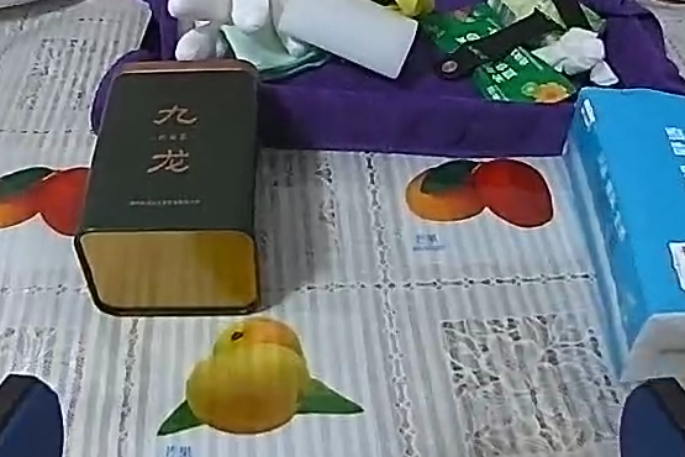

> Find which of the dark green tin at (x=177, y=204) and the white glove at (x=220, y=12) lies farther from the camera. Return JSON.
{"value": "white glove"}
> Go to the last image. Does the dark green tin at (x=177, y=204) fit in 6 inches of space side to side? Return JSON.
{"value": true}
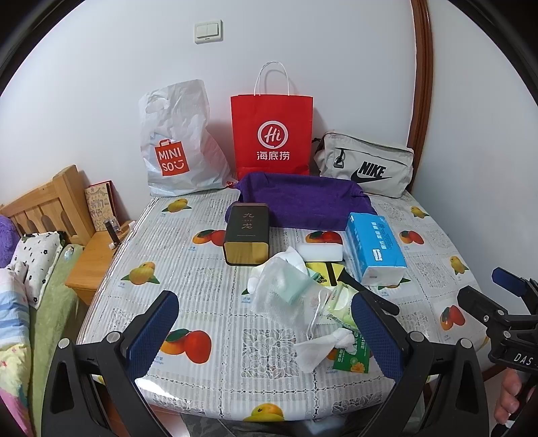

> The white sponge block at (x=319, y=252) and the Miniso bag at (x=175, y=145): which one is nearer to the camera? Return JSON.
{"value": "white sponge block"}
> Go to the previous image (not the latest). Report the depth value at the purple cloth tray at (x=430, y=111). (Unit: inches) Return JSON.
{"value_in": 16.6}
